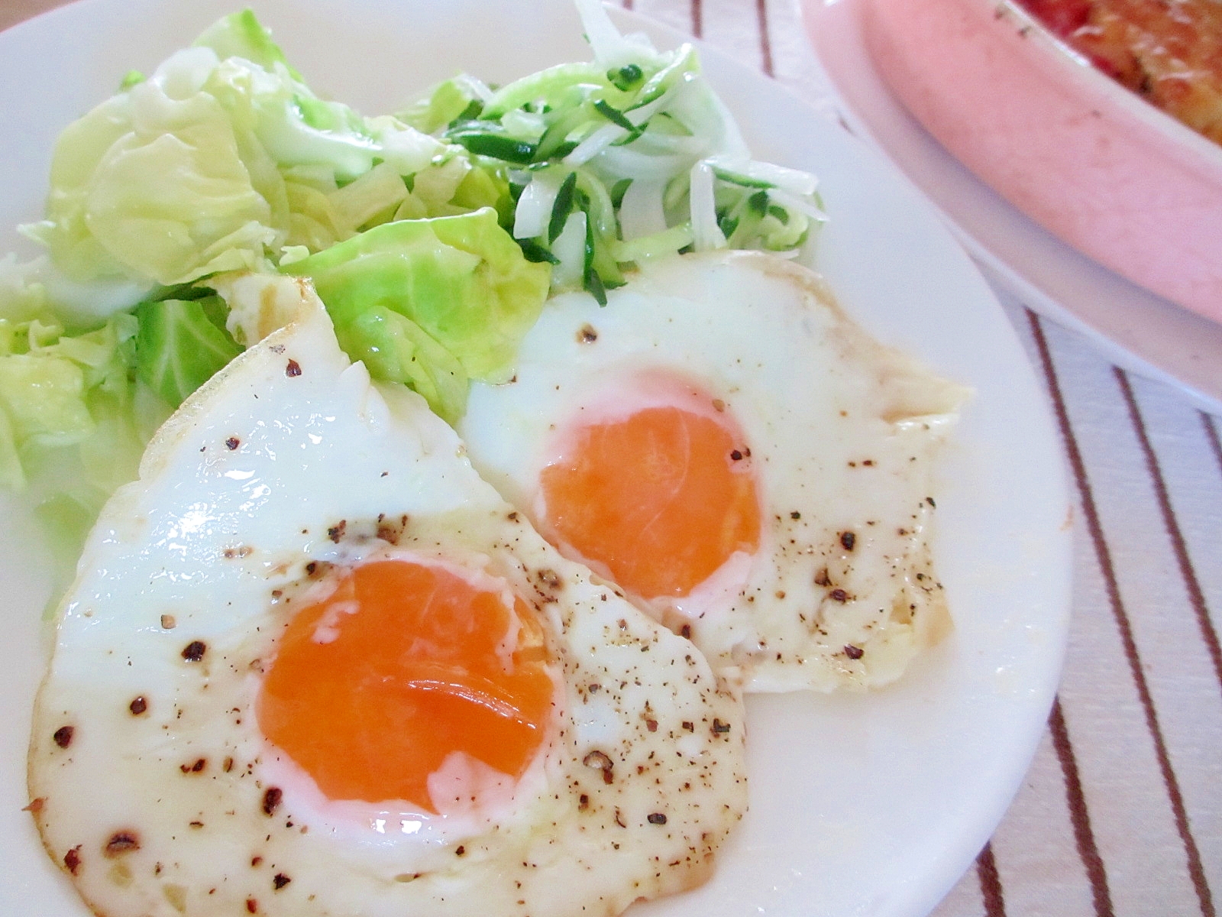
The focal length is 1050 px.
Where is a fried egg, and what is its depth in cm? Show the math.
Position in the image: (733, 464)
Endpoints: (535, 329), (946, 615)
Size in the image = sqrt((946 - 535)**2 + (615 - 329)**2) = 501 px
True size ~ 8.7 cm
Distance from the camera = focal length * true size / size in the image = 1050 * 8.7 / 501 = 18.2 cm
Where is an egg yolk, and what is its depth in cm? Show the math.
Position in the image: (406, 682)
Endpoints: (257, 706), (547, 659)
Size in the image = sqrt((547 - 257)**2 + (706 - 659)**2) = 294 px
True size ~ 4.3 cm
Distance from the camera = focal length * true size / size in the image = 1050 * 4.3 / 294 = 15.4 cm
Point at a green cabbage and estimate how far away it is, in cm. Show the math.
Position in the image: (431, 301)
Endpoints: (285, 269), (537, 315)
Size in the image = sqrt((537 - 285)**2 + (315 - 269)**2) = 256 px
True size ~ 4.3 cm
Distance from the camera = focal length * true size / size in the image = 1050 * 4.3 / 256 = 17.6 cm
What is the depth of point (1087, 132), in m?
0.197
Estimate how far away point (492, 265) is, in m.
0.181
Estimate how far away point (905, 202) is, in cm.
22.3
